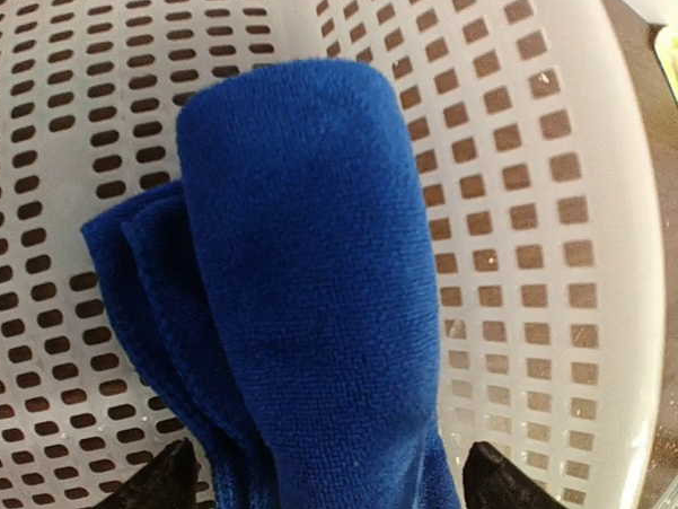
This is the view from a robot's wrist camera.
Operator: Which side is the white perforated basket located at (x=75, y=78) on compared to the towel located at (x=308, y=270) in the image, right or left?
Robot: left
Operator: What's the vertical direction in the image for the gripper to retreat from the white perforated basket located at (x=75, y=78)?
Robot: down
Operator: Relative to the photo, should the white perforated basket located at (x=75, y=78) be pushed down or up so it arrives at the towel located at (x=308, y=270)?
Robot: down
Operator: Will the fingertips stop short of the white perforated basket located at (x=75, y=78) if the gripper is pushed forward 3.2 cm? Return a boolean.
Robot: True
